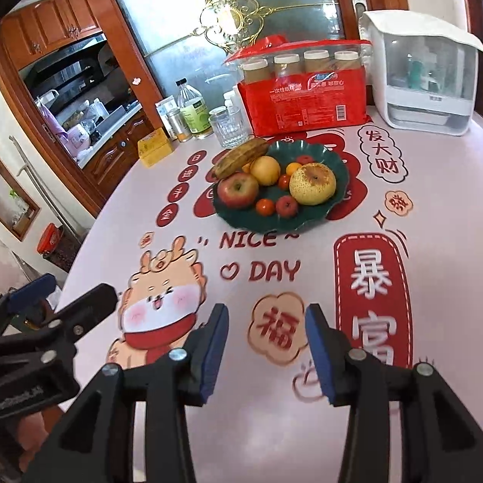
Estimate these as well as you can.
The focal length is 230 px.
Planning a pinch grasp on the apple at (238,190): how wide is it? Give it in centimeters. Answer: That'd be about 6.7 cm.
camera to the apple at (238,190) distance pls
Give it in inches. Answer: Close to 14.2 in.
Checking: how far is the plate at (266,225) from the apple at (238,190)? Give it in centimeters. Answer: Best guess: 7.2 cm.
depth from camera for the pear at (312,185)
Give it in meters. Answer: Its depth is about 0.321 m.
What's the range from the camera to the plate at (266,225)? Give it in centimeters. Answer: Looks like 35.3 cm.
